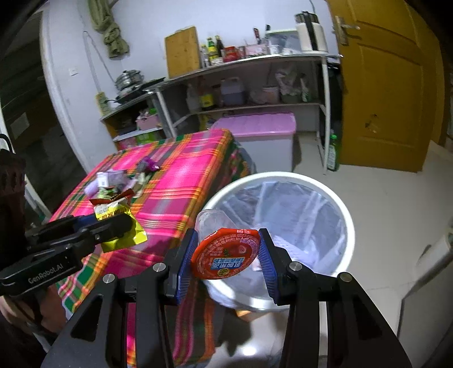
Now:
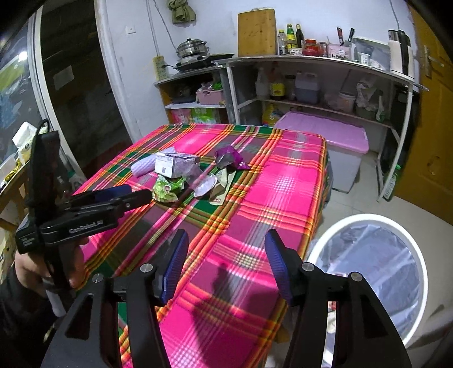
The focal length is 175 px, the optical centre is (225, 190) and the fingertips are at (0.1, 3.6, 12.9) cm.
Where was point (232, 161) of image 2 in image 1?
[146, 166]
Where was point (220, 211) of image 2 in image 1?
[139, 200]
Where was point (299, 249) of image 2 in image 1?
[185, 208]
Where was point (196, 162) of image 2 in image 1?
[124, 173]
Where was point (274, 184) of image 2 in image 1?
[176, 173]
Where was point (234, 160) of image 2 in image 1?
[147, 165]
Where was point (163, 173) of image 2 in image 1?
[102, 185]
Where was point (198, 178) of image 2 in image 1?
[124, 183]
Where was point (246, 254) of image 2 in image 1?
[151, 220]
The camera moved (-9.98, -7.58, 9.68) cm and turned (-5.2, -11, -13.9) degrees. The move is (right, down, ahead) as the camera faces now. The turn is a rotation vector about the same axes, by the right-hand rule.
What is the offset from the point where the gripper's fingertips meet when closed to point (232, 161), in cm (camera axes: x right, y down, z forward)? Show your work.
Same point in image 1: (146, 166)
Lens distortion: too large to triangulate
Estimated depth ≈ 29.6 cm
Right of the camera = (x − centre x) × depth ÷ focal length = (232 − 225) × 29.6 ÷ 175 = 1.2 cm
Down from the camera = (y − centre y) × depth ÷ focal length = (161 − 190) × 29.6 ÷ 175 = -4.9 cm
Offset = (right, down, depth) − fingertips = (1.2, -4.9, 29.6) − (0.1, 3.6, 12.9) = (1.1, -8.5, 16.7) cm
Would the fingertips close on that exact spot? no
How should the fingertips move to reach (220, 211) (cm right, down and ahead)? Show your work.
Same point in image 1: (139, 200)
Lens distortion: small
With the camera's turn undone = (139, 200) rotated by (5.2, 11, 13.9) degrees = (179, 168)
Disparity in y = 168 − 211 = -43 px
Pixels from centre = 168 − 190 = -22 px
Depth = (focal length × move down − pixels from centre × move ahead) ÷ disparity = (175 × (-7.58) − (-22) × 9.68) ÷ (-43) = (-1326.5 − (-212.96)) ÷ (-43) = -1113.54 ÷ (-43) = 25.9 cm
Right of the camera = (x − centre x) × depth ÷ focal length = (220 − 225) × 25.9 ÷ 175 = -0.7 cm
Down from the camera = (y − centre y) × depth ÷ focal length = (211 − 190) × 25.9 ÷ 175 = 3.1 cm
Offset = (right, down, depth) − fingertips = (-0.7, 3.1, 25.9) − (0.1, 3.6, 12.9) = (-0.8, -0.5, 13.0) cm
Would the fingertips close on that exact spot? no
